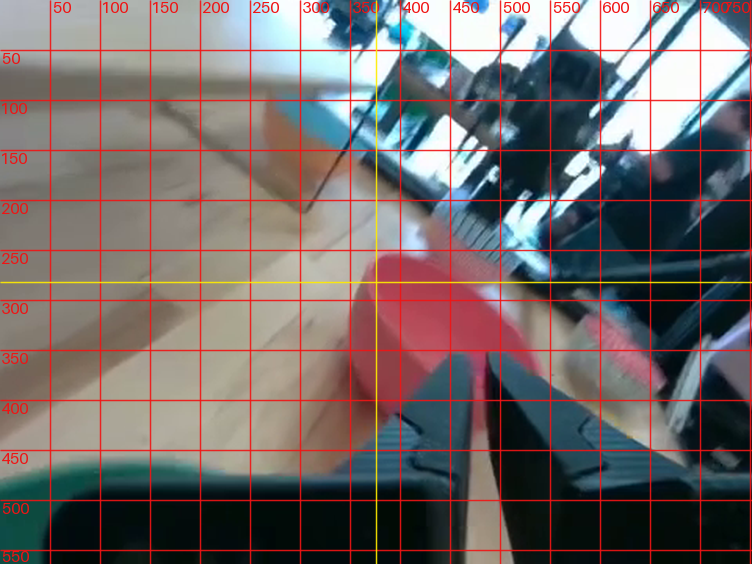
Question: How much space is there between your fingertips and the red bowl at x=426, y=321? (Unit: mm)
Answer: 312 millimetres.

